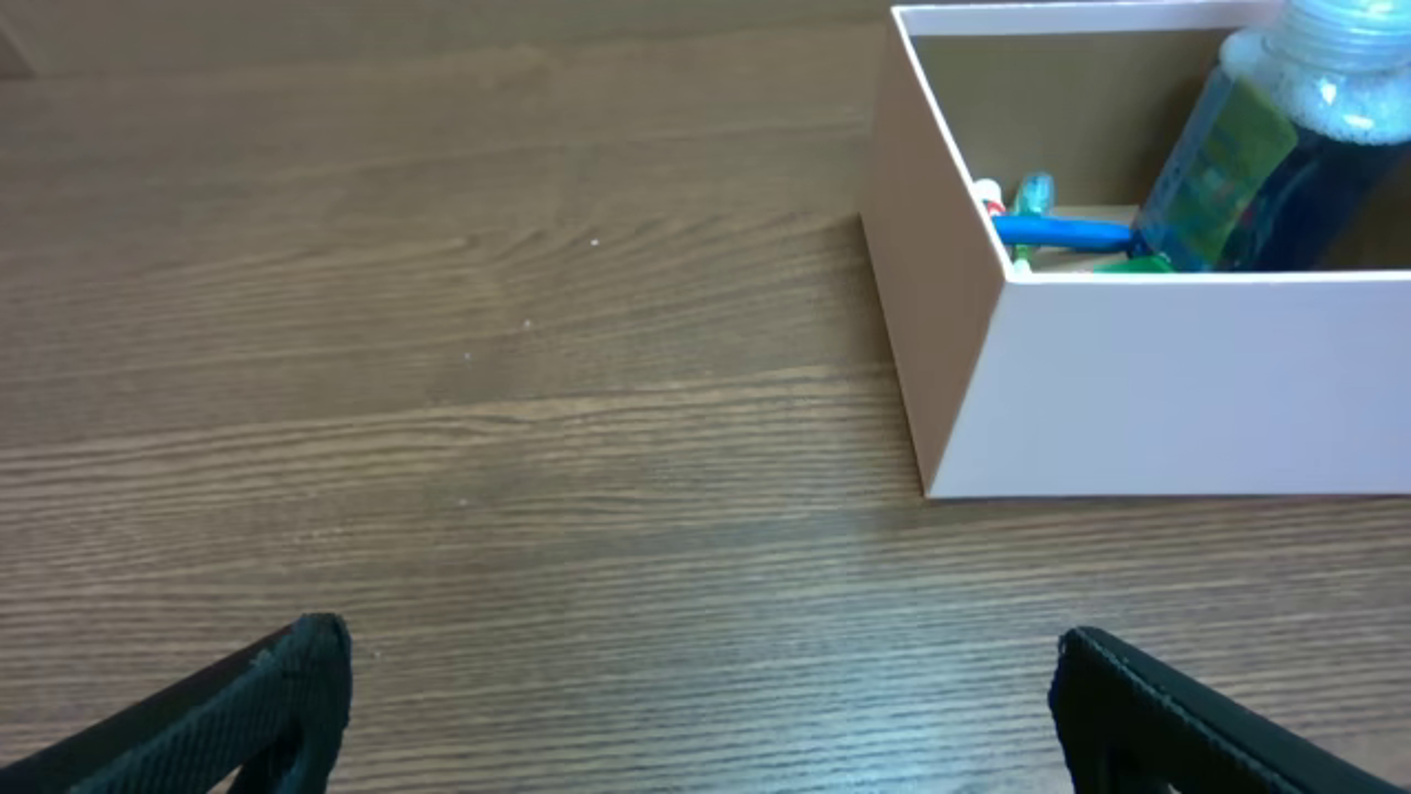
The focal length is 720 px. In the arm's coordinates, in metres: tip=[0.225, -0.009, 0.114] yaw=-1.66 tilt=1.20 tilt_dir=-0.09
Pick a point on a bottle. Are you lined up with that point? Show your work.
Bottle: pixel (1295, 135)
Where the gripper would land if lowered straight down: below the picture
Error right in the picture ≈ 0.211 m
Error up in the picture ≈ 0.203 m
Picture right, in the arm's axes = (cos(yaw), sin(yaw)) = (cos(-1.66), sin(-1.66)) = (-0.089, -0.996)
Picture up, in the arm's axes = (-sin(yaw), cos(yaw)) = (0.996, -0.089)
Move = error right × picture right + error up × picture up = 0.211 × (-0.089, -0.996) + 0.203 × (0.996, -0.089) = (0.183, -0.228) m
New position = tip + move = (0.225, -0.009) + (0.183, -0.228) = (0.408, -0.237) m
Distance to move = √(0.183² + (-0.228)²) = 0.292 m
Lined up (within 0.02 m)? 0.292 ≥ 0.02, so no
